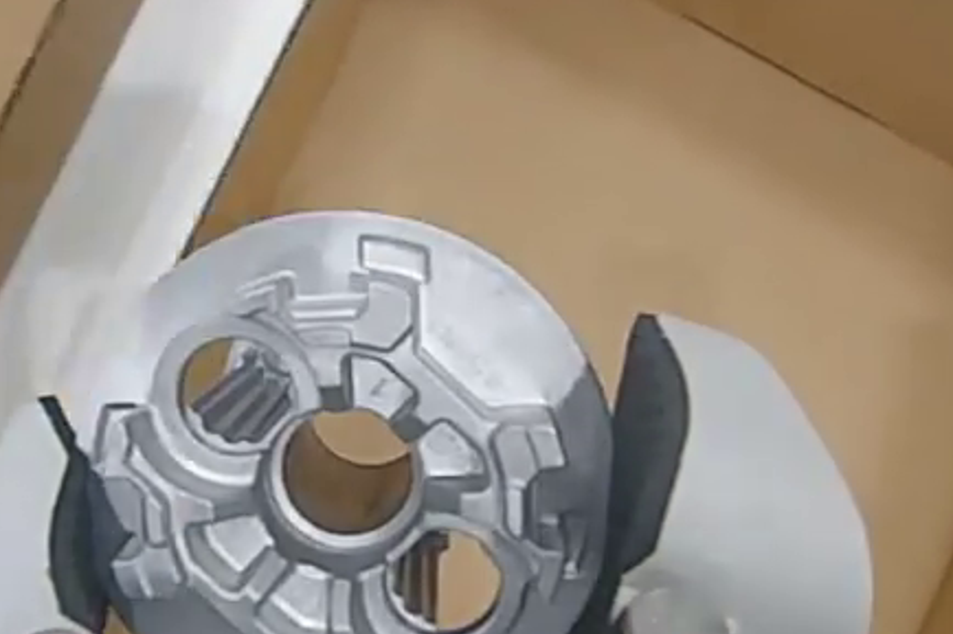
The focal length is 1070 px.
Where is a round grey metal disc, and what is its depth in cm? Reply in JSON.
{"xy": [299, 617], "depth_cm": 11.3}
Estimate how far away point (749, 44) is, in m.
0.275
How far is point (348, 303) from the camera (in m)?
0.112
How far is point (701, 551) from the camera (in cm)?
9.4
